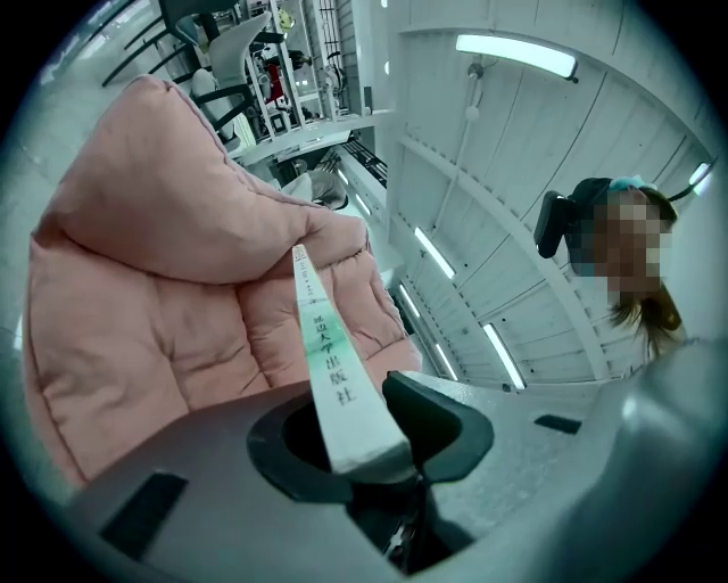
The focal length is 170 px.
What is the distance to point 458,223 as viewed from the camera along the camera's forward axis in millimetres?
2691

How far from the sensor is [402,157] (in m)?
3.148

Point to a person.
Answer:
(643,313)

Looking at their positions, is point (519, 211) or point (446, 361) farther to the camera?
point (446, 361)

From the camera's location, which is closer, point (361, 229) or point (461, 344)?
point (361, 229)

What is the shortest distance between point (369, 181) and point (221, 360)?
573.9 cm

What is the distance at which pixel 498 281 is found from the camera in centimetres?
236.0

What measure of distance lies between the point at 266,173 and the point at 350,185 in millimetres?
3809

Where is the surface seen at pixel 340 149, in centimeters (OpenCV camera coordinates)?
(-88.6, -487.2, 502.9)

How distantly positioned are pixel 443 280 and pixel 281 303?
156.85 inches

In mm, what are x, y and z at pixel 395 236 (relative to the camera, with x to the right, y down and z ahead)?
(871, -1579, 4979)

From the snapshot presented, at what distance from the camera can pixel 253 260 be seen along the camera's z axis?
291mm

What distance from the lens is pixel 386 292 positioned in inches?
25.93

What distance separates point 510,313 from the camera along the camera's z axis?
91.38 inches

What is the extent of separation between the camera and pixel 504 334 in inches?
101.35

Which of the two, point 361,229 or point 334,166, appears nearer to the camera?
point 361,229

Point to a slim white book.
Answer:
(323, 349)

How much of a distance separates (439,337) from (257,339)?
535.3 centimetres

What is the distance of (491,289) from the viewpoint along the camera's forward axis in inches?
100.89

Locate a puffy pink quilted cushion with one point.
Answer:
(159, 251)
